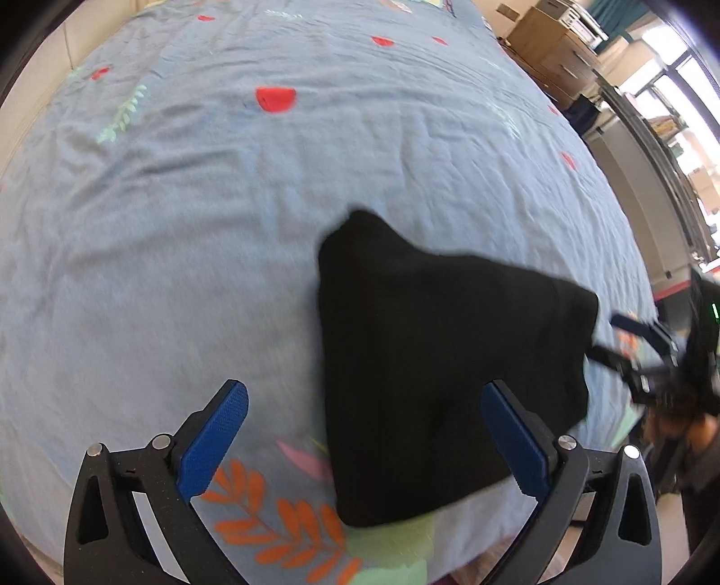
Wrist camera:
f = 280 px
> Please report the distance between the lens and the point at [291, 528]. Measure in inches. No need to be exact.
5 inches
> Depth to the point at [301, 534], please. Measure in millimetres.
120 millimetres
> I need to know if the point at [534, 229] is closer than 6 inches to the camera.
No
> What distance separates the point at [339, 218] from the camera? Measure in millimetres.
181 millimetres
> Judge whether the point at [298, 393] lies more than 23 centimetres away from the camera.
No
